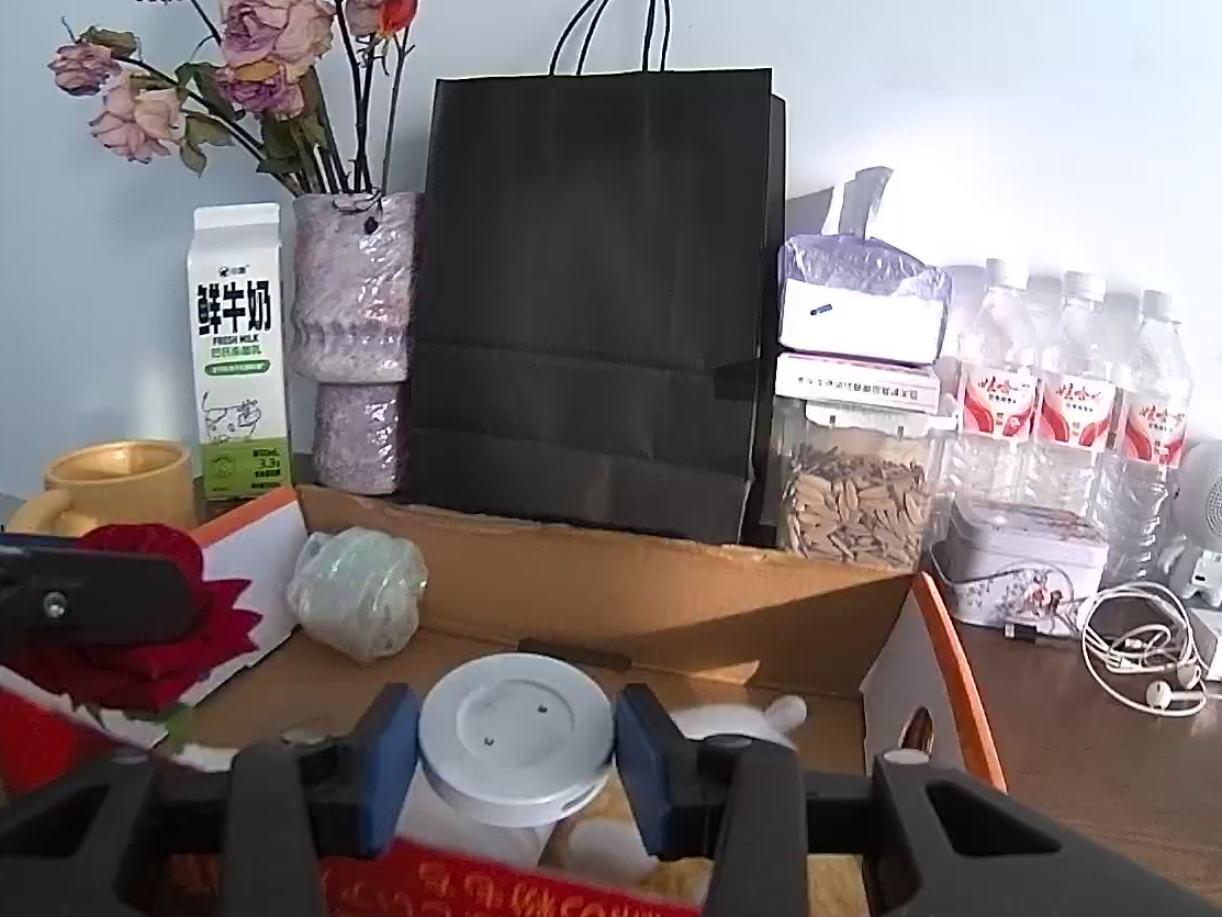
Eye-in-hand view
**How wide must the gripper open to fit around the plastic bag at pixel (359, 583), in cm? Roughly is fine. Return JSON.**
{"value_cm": 6}

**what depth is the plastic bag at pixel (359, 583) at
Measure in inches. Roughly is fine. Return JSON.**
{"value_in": 15}

